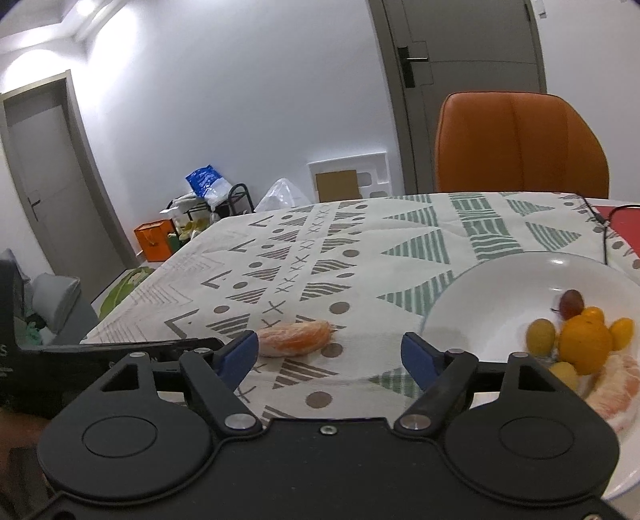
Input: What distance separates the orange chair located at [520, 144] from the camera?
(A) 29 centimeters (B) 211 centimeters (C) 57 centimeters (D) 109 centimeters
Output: C
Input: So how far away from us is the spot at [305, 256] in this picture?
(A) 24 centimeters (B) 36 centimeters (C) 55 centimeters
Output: B
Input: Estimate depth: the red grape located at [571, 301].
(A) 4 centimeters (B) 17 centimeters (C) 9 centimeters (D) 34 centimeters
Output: B
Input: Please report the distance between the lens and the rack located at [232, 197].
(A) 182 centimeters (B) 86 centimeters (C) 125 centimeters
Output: A
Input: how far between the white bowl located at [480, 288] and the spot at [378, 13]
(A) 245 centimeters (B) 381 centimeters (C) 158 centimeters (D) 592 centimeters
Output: C
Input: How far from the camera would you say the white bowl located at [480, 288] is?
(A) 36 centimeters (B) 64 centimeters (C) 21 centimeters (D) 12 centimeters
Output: C
